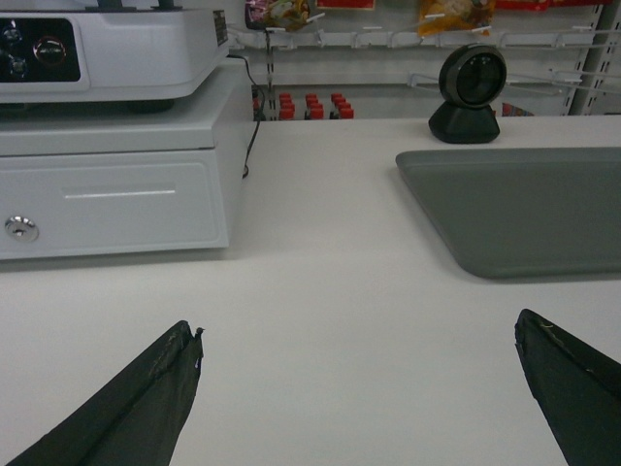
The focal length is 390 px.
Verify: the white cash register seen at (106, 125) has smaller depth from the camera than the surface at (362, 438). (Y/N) N
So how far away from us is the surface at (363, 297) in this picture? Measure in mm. I'd say 289mm.
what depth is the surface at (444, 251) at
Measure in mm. 341mm, roughly.
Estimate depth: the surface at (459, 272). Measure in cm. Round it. Depth: 31cm.
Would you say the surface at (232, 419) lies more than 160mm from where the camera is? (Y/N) Y
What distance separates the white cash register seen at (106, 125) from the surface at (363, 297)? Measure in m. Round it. 0.22m or so.
